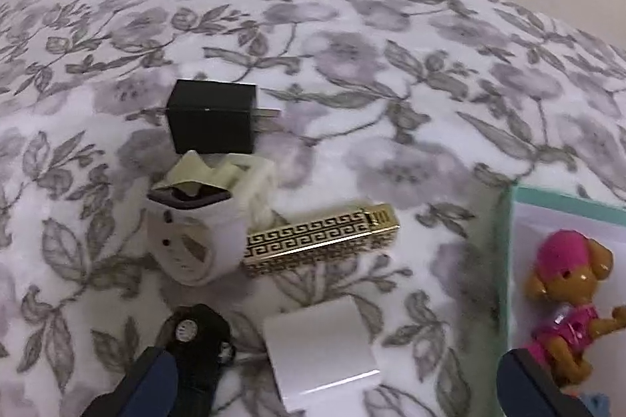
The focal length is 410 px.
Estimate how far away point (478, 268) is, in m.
0.215
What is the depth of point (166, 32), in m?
0.319
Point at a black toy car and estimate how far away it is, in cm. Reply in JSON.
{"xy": [193, 384], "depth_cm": 15.6}
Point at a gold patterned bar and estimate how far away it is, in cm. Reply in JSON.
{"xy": [319, 238], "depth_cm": 19.8}
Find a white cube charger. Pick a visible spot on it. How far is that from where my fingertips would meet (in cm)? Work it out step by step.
Where the fingertips would meet: pixel (333, 346), depth ≈ 13.1 cm
White cube charger: pixel (323, 359), depth ≈ 16.2 cm
Forward = object depth - fingertip depth = 16.2 - 13.1 = 3.1 cm
Right of the fingertips ≈ -0.4 cm
Down from the fingertips ≈ 1.4 cm
Straight-line distance = √(forward² + right² + down²) = √(3.1² + (-0.4)² + 1.4²) = 3.4 cm
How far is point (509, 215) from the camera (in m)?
0.198
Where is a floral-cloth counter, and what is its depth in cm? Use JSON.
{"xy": [268, 61], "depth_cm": 28.7}
